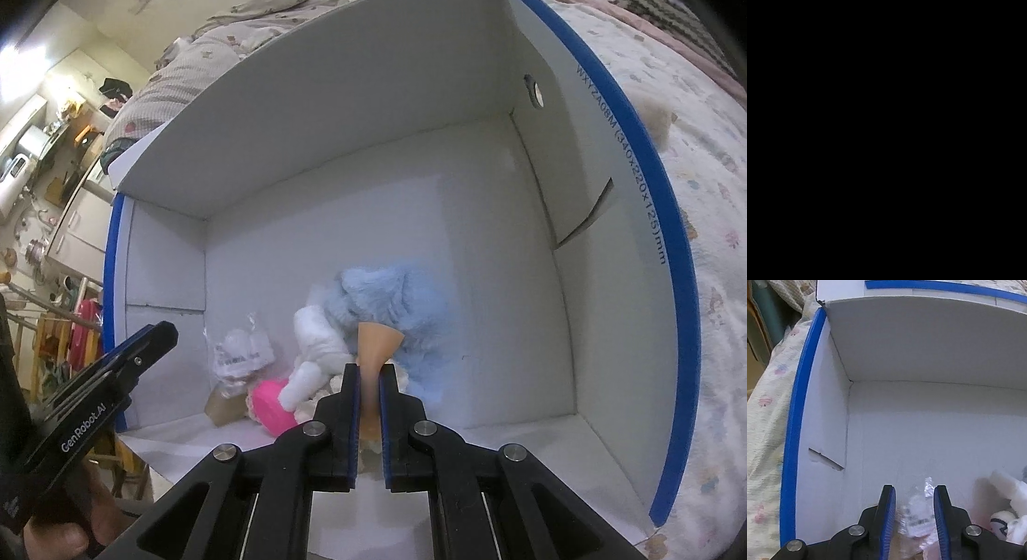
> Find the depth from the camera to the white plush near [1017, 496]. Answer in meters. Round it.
0.15
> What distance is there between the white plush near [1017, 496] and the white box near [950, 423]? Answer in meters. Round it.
0.11
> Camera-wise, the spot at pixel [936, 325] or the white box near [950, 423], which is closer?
spot at pixel [936, 325]
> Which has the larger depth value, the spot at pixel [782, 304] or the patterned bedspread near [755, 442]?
spot at pixel [782, 304]
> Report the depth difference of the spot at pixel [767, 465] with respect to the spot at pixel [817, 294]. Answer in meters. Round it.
0.10
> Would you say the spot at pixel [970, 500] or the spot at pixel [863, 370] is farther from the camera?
spot at pixel [863, 370]
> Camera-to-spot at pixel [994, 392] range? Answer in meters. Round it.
0.24
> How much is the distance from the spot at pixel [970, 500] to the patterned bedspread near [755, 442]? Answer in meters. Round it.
0.29
